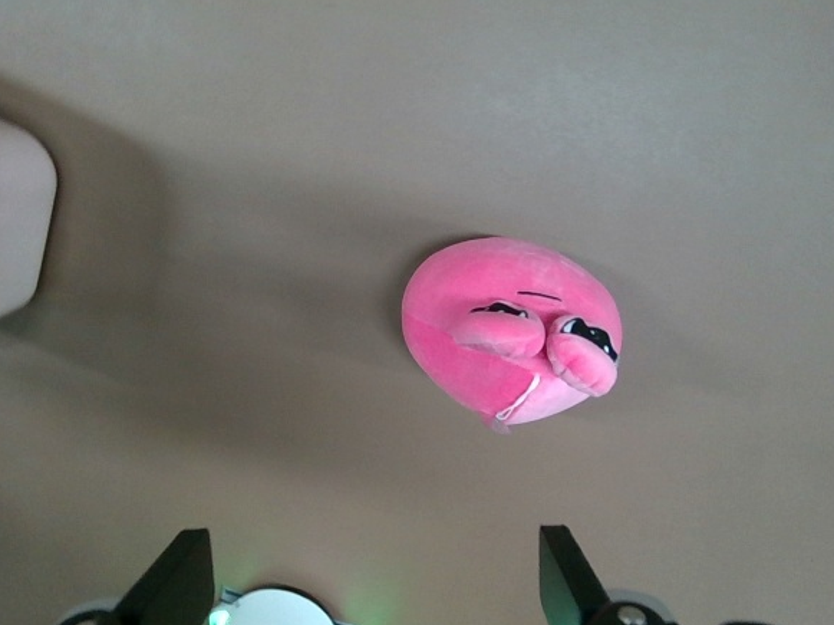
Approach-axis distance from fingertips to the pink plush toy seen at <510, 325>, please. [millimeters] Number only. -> 203
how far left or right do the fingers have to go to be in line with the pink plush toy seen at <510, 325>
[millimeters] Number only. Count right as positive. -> 76
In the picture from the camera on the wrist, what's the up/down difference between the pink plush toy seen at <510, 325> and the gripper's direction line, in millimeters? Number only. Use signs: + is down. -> -42
